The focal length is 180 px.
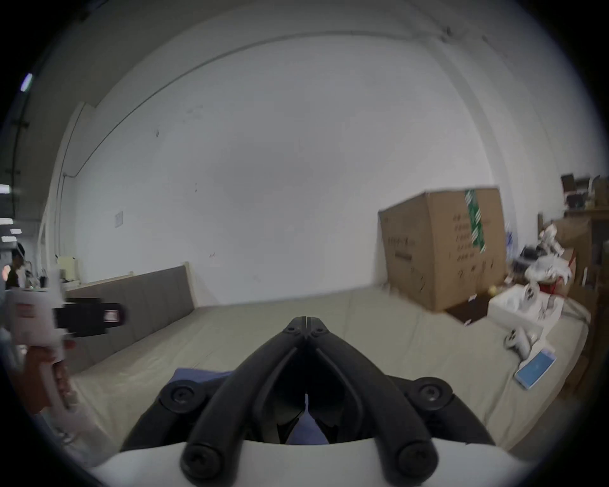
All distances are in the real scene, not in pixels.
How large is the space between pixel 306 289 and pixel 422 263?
78.9 centimetres

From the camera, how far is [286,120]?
1.203m

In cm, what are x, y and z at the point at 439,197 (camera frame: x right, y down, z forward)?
(53.5, -18.4, 57.2)

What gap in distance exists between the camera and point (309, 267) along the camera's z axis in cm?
123.8

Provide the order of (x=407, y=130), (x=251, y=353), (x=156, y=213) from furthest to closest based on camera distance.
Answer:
(x=156, y=213), (x=407, y=130), (x=251, y=353)

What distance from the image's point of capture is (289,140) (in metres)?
1.210

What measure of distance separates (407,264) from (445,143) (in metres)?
1.221

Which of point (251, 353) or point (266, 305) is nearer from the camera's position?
point (251, 353)

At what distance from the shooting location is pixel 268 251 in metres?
1.254

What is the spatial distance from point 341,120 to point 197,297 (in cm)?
182.9

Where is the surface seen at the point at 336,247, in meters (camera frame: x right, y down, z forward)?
(0.222, 0.026, 1.221)

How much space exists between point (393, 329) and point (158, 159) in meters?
2.262

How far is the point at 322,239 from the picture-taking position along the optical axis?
122.6 cm

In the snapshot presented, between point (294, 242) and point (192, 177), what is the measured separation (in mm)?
1043

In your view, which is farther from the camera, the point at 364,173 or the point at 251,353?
the point at 364,173

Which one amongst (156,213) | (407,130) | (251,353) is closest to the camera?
(251,353)

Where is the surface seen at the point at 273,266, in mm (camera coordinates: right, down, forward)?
(-214, 161, 1255)

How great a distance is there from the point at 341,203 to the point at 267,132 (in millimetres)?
803

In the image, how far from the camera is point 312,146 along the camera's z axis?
1.199 m

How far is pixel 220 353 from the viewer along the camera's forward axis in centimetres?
57.8

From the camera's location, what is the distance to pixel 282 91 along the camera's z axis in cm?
118.8

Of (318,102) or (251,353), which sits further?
(318,102)

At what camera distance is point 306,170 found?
1213 millimetres
